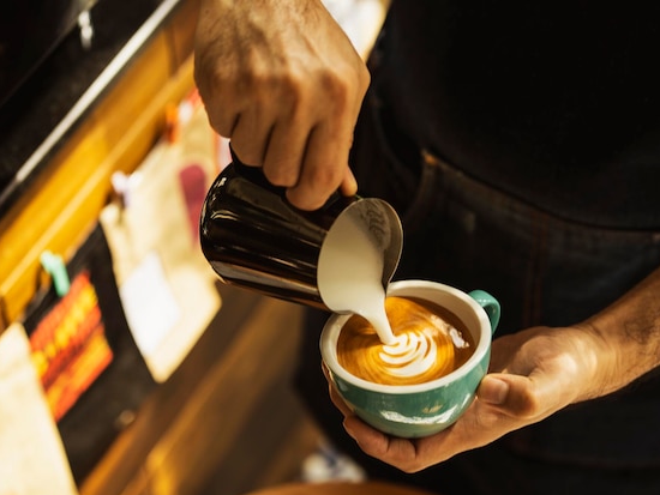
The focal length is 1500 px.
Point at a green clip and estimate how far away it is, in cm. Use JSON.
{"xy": [57, 272], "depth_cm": 109.5}
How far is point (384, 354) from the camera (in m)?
0.951
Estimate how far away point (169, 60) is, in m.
1.204
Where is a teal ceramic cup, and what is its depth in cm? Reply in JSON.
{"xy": [424, 396], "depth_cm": 89.7}
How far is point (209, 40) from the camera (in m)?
0.856
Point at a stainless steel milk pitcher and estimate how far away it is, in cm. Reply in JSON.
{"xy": [282, 235], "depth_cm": 86.0}
